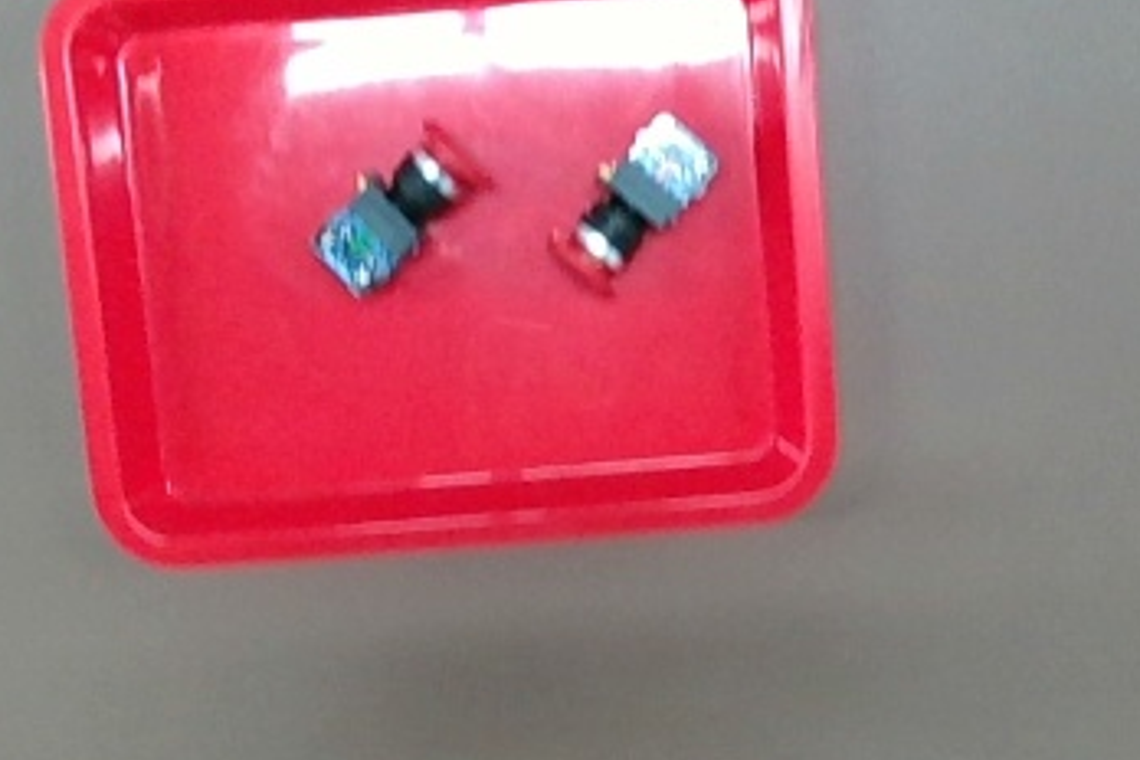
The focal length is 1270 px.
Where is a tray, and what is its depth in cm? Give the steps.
Position in the image: (188, 420)
Edge pixels: (68, 275), (822, 213)
Size in pixels = √((822 − 68)² + (275 − 213)²) = 757 px
Actual size ≈ 33.1 cm
Distance from the camera = focal length × actual size / size in pixels = 1270 × 33.1 / 757 = 55.5 cm
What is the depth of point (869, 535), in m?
0.59
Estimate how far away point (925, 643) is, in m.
0.60
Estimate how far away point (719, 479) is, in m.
0.57
